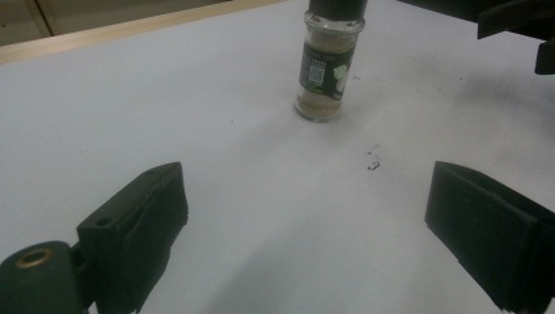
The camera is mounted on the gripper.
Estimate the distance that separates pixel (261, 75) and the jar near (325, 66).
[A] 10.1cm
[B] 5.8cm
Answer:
A
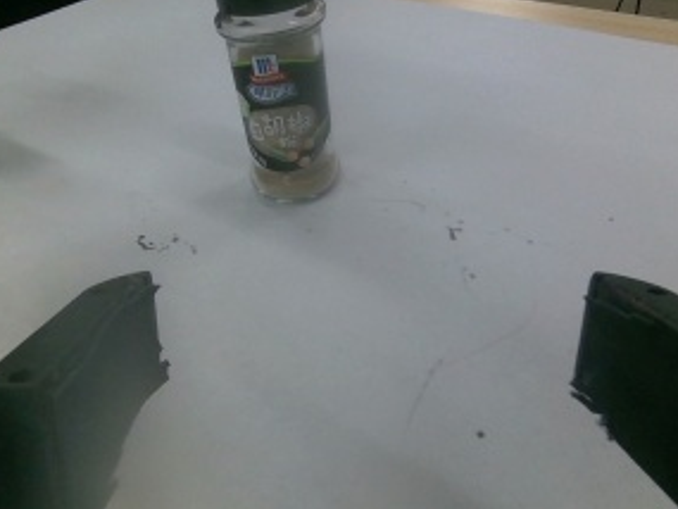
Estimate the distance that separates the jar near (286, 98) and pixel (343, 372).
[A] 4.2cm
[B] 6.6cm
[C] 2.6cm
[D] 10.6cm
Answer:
D
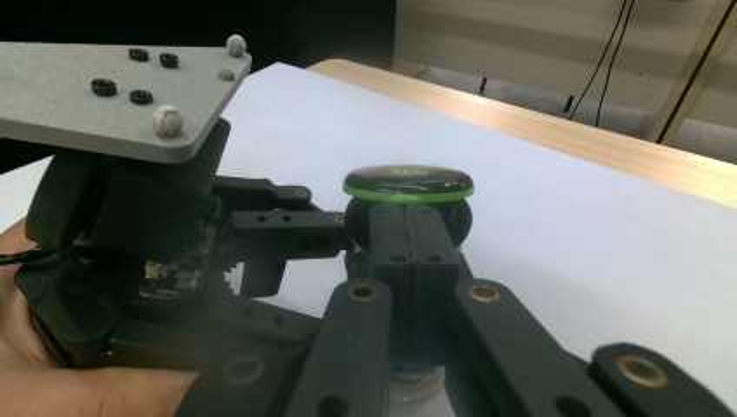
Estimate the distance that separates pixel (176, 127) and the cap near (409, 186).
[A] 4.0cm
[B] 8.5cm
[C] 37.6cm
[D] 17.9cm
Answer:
B
